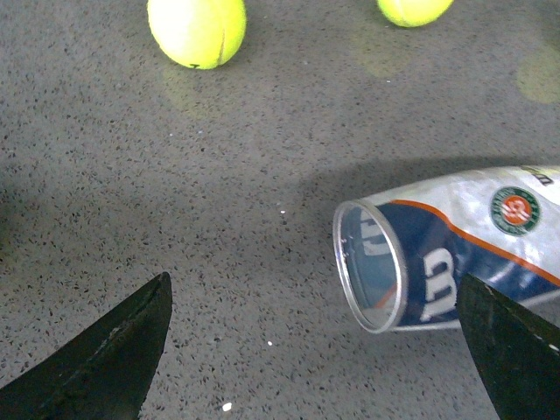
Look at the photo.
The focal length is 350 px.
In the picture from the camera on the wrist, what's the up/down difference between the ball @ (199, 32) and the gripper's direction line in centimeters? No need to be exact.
up: 6 cm
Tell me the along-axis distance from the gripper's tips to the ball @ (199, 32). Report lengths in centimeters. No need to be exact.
about 17 cm
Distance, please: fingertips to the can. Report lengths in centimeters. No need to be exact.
about 9 cm
